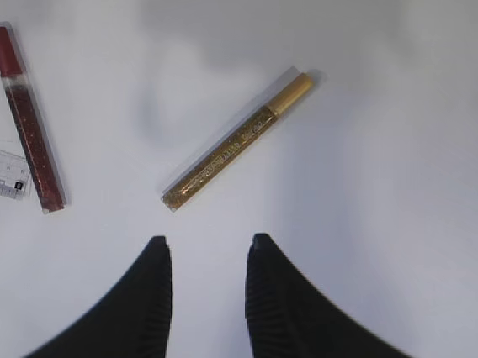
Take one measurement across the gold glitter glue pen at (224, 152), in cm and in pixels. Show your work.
True size ≈ 13.0 cm
Opposite edges: (167, 204), (310, 76)
Size in pixels = √((310 - 167)² + (204 - 76)²) = 192 px
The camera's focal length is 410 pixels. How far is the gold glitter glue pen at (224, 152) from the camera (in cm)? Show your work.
Distance from the camera = focal length · true size / size in pixels = 410 · 13.0 / 192 = 27.8 cm
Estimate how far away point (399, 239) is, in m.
0.295
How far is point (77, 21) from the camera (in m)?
0.282
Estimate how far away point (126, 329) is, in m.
0.073
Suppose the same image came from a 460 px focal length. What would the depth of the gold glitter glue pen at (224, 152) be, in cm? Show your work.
Distance from the camera = focal length · true size / size in pixels = 460 · 13.0 / 192 = 31.1 cm
